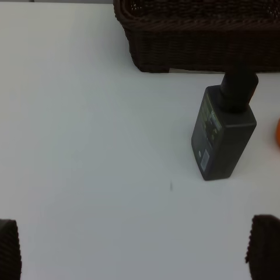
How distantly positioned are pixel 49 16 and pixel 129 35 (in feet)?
0.769

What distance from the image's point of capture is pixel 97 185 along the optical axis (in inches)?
16.76

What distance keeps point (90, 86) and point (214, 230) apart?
27.6 centimetres

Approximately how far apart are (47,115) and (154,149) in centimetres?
15.9

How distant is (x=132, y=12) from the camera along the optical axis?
600 mm

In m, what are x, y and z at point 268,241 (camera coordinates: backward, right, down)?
(-0.104, 0.036, 0.029)

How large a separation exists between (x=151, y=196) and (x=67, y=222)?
3.99 inches

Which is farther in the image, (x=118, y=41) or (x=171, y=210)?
(x=118, y=41)

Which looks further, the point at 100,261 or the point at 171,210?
the point at 171,210

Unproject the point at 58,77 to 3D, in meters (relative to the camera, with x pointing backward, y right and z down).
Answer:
(-0.545, -0.126, -0.096)

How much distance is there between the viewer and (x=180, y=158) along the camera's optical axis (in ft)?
1.506

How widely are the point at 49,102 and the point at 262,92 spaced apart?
1.041ft

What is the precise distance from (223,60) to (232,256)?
28.2 cm

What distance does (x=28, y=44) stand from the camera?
0.594 m

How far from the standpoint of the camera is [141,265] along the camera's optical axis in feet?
1.208

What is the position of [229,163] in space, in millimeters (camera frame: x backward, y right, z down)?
(-414, 102, 26)

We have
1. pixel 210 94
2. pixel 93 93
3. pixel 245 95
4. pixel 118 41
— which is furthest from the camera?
pixel 118 41

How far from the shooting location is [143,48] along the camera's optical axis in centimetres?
50.5

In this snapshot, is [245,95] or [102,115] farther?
[102,115]

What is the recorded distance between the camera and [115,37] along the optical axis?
24.42 inches

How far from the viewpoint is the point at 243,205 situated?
422mm

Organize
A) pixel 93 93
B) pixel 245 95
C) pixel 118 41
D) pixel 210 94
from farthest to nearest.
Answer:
pixel 118 41, pixel 93 93, pixel 210 94, pixel 245 95

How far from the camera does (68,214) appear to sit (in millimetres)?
398
